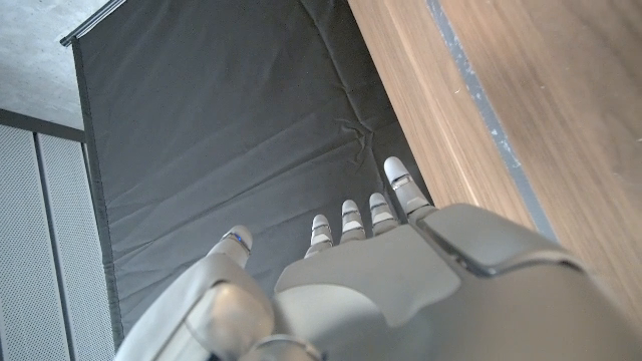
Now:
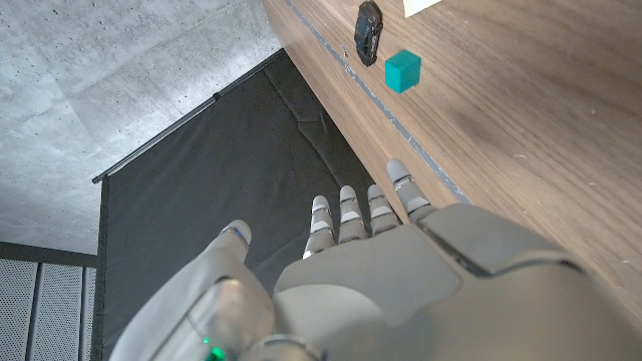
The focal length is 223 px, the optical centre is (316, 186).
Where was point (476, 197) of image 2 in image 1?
[490, 78]
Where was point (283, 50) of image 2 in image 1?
out of view
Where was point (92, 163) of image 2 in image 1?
[55, 20]
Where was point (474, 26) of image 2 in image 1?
out of view
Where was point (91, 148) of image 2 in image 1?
[49, 0]
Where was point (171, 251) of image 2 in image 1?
[158, 130]
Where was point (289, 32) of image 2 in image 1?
out of view
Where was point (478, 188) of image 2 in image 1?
[496, 64]
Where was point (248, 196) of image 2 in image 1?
[236, 78]
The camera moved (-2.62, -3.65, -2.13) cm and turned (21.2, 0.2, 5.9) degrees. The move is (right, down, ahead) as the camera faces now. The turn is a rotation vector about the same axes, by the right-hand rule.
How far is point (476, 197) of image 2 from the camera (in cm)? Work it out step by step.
Match in image 1: (490, 78)
Lens distortion: small, but non-square pixels can throw off triangulation
Depth ≈ 24.6 cm
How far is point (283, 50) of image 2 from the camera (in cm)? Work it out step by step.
Match in image 1: out of view, so can't triangulate
Depth ≈ 95.7 cm
